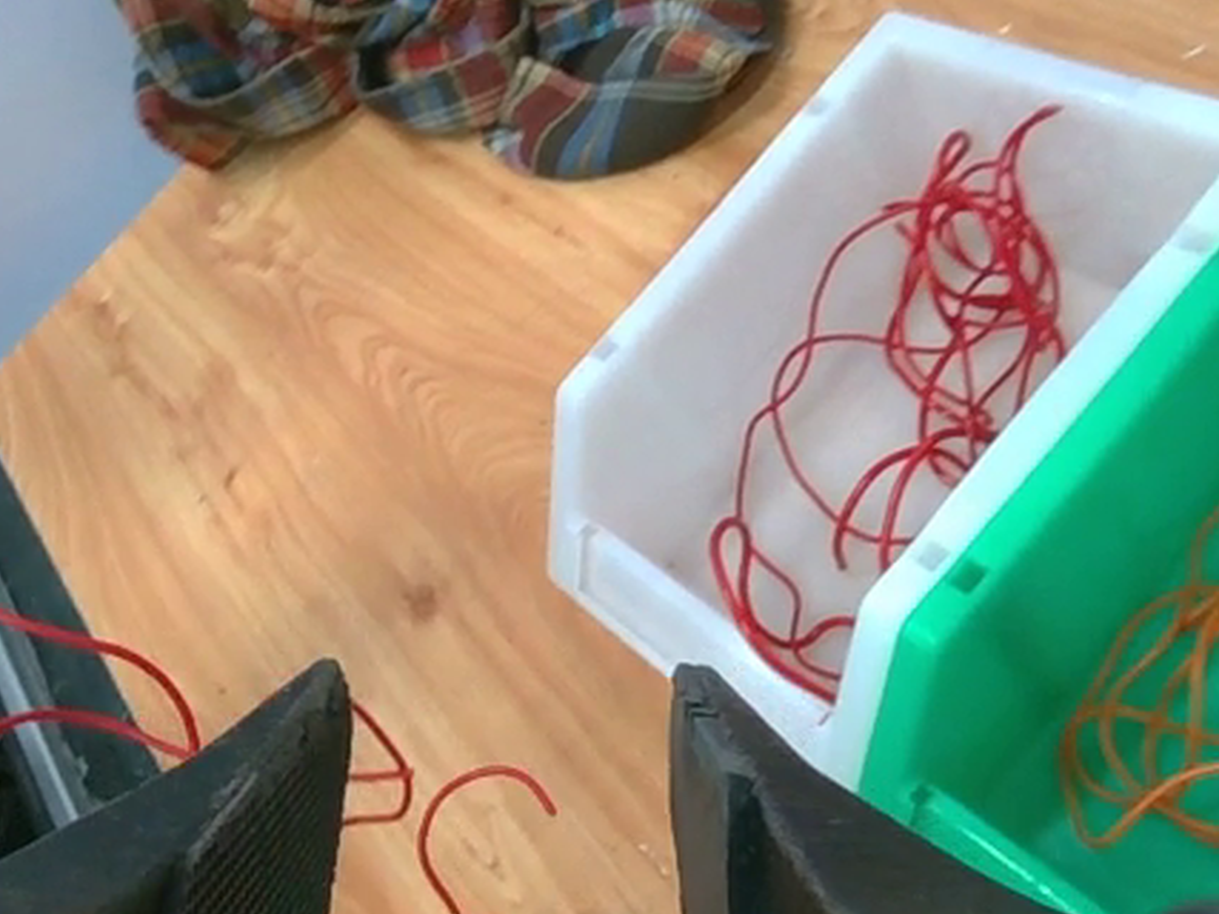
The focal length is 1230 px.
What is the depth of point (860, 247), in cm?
36.0
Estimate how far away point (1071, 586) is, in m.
0.272
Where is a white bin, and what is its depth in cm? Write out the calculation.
Pixel: (1149, 167)
Edges: (654, 661), (1071, 64)
Span in the image = √((1071 − 654)² + (661 − 64)²) = 728 px
Physical span ≈ 18.2 cm
Depth = focal length × physical span / span in the image = 1230 × 18.2 / 728 = 30.8 cm
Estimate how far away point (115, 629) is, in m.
0.504
